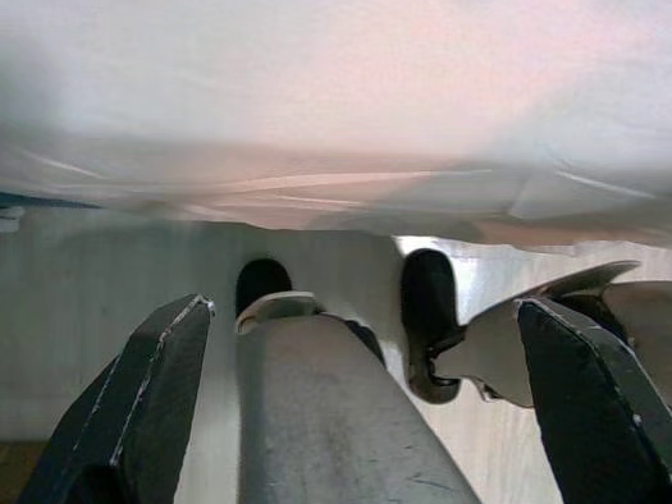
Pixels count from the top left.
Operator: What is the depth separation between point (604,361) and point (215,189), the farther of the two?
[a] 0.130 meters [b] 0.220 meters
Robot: a
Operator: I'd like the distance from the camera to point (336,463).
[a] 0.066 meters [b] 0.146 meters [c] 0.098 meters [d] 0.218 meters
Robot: b
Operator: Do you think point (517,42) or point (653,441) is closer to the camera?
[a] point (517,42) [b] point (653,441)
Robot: b
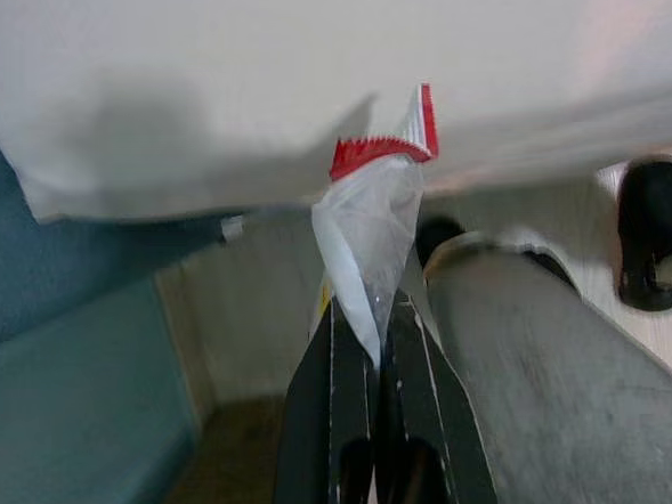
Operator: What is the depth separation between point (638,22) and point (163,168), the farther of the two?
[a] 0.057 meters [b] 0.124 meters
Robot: a
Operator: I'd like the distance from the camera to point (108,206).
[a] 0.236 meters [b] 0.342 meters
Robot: a
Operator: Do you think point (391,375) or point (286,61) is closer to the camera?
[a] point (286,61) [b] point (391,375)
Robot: b
